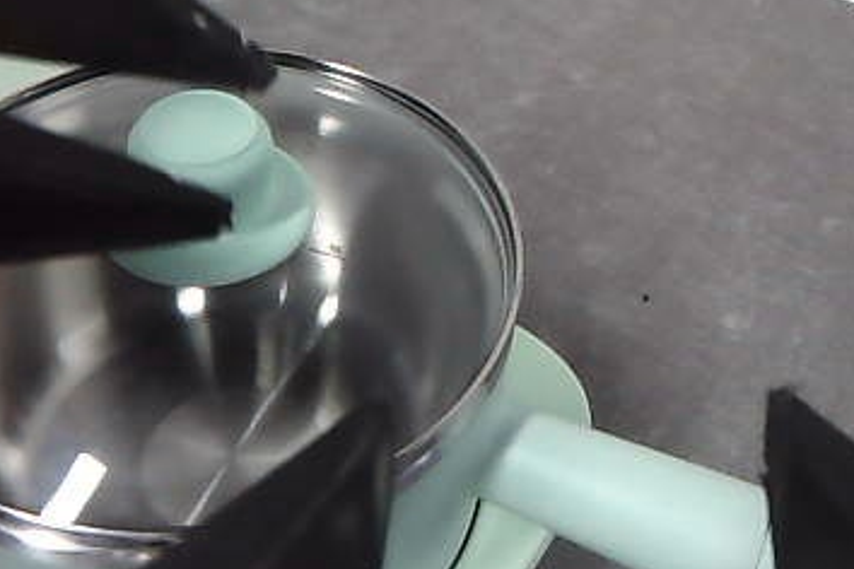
The lid located at (392, 223) lies to the gripper's left.
Along the gripper's pointing direction, the lid located at (392, 223) lies ahead of the fingertips by 18.6 cm.
